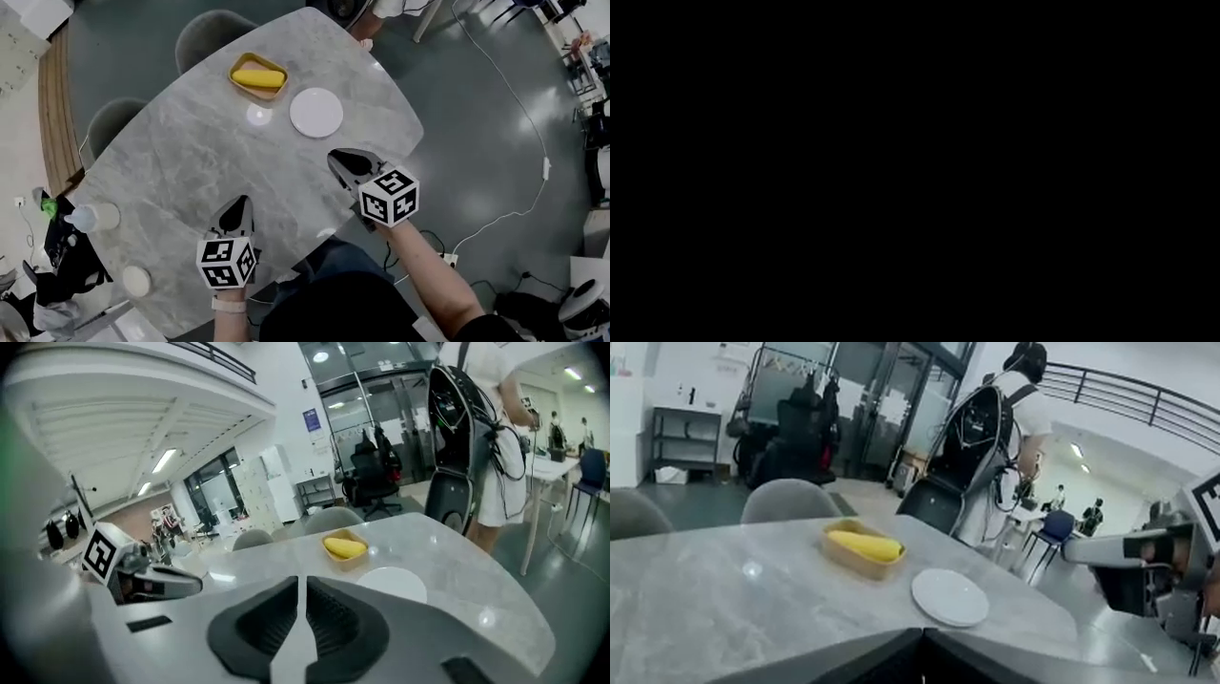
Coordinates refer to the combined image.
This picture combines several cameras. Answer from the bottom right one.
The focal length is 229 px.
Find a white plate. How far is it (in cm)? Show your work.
Pixel: (949, 595)
Edge pixels: (911, 580), (986, 617)
Apparent size = √((986 − 911)² + (617 − 580)²) = 84 px
Physical size ≈ 16.8 cm
Distance from the camera = focal length × physical size ÷ apparent size = 229 × 16.8 ÷ 84 = 45.8 cm
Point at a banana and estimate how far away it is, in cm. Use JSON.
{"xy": [863, 546], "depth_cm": 45.2}
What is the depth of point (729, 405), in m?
2.05
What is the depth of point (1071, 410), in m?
4.00
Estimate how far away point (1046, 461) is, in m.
4.97
